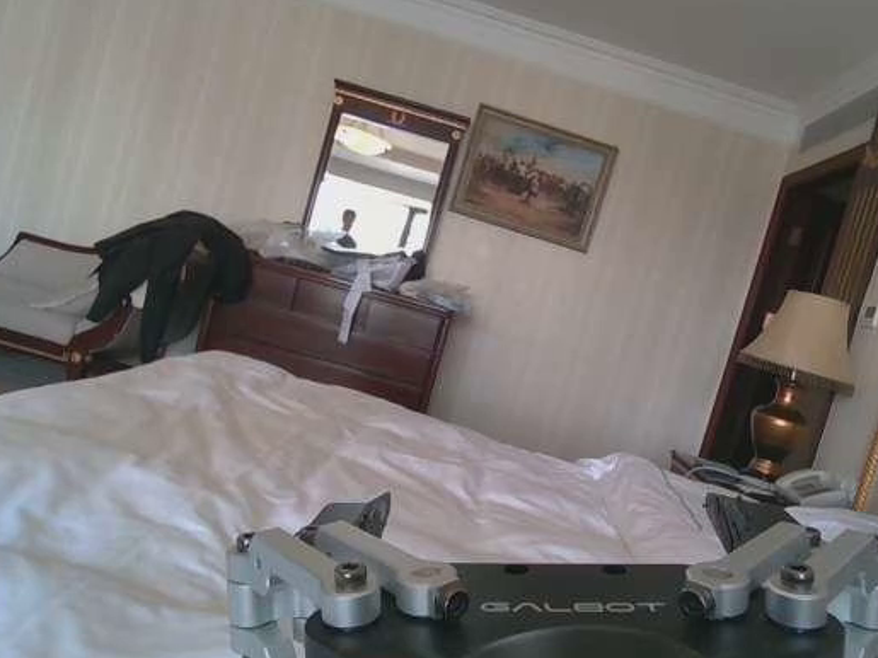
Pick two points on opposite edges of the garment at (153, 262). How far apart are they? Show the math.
Actual size ≈ 50.2 cm
Endpoints: (130, 228), (194, 323)
Size in the image = √((194 - 130)² + (323 - 228)²) = 115 px
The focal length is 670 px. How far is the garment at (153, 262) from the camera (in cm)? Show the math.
Depth = focal length · actual size / size in the image = 670 · 50.2 / 115 = 292.5 cm
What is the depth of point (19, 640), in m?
0.516
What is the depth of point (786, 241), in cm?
373.7
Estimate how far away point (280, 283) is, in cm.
325.8
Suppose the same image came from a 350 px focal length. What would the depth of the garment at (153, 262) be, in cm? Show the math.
Depth = focal length · actual size / size in the image = 350 · 50.2 / 115 = 152.8 cm
